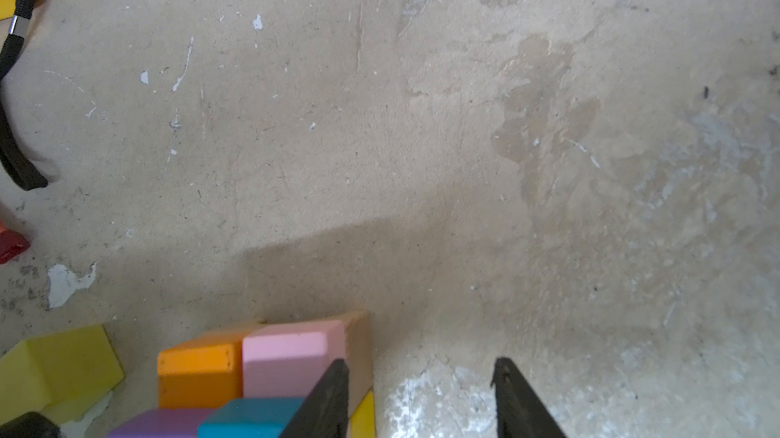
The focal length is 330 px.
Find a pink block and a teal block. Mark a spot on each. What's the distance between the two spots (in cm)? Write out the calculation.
Pink block: pixel (287, 353), depth ≈ 10.2 cm
Teal block: pixel (239, 431), depth ≈ 8.6 cm
Gap in the image plane ≈ 1.4 cm
Depth gap = 10.2 - 8.6 = 1.6 cm
Straight-line distance = √(gap in the image plane² + depth gap²) = √(1.4² + 1.6²) = 2.1 cm
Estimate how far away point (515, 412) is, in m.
0.074
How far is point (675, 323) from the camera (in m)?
0.128
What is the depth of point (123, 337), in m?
0.161
